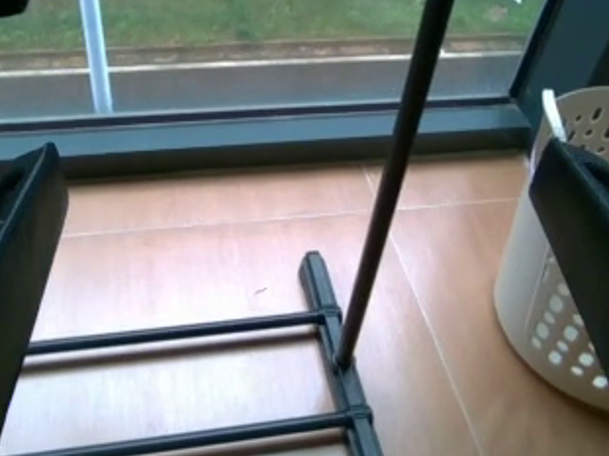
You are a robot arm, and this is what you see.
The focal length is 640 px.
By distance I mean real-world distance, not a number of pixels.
A straight line from the point at column 71, row 28 to the point at column 220, row 427 would be 26 inches long.
The estimated distance from the point at column 531, row 425 to the point at column 224, row 87 is 29 inches.
The estimated depth of the point at column 71, row 28 from the camera is 39 inches.
In camera coordinates, the point at column 500, row 265 has a depth of 44 inches.
The point at column 224, row 87 lies at roughly 45 inches from the camera.
Of the point at column 478, row 134 and the point at column 531, row 425, the more distant from the viewpoint is the point at column 478, row 134.
The camera is separated from the point at column 220, row 427 by 33 inches.
